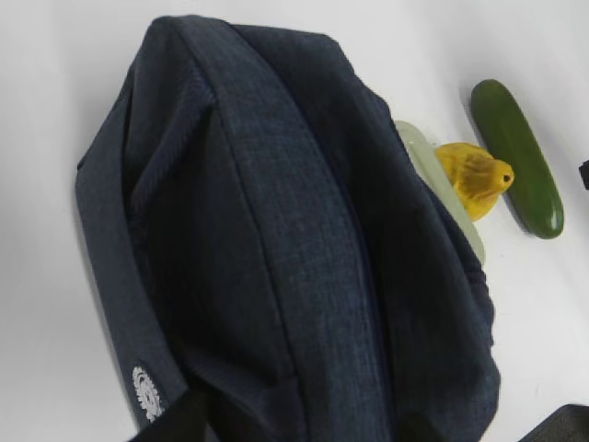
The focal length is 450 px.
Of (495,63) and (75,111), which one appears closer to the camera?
(75,111)

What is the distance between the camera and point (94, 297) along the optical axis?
0.308 m

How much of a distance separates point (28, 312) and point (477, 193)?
0.343 metres

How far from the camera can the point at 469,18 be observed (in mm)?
516

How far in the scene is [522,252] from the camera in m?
0.448

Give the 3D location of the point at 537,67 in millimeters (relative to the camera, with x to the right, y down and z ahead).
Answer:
(282, -161, 532)

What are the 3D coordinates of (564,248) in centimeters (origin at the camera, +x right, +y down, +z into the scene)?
(27.7, 4.3, 46.8)

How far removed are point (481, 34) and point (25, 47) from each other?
1.487 ft

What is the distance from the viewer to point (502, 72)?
0.510m

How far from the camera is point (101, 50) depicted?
355 millimetres

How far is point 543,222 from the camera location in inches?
17.19

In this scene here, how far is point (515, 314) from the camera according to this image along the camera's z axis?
1.398 ft

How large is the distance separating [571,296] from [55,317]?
0.459m

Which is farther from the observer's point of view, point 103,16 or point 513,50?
point 513,50

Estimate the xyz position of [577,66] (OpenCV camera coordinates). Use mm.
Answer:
(346, -171, 558)

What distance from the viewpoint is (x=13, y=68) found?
0.330 m

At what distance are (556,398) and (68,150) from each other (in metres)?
0.465

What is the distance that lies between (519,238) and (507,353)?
0.367ft

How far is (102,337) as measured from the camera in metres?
0.304

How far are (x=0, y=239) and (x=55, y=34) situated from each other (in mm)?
159

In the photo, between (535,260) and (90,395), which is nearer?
(90,395)
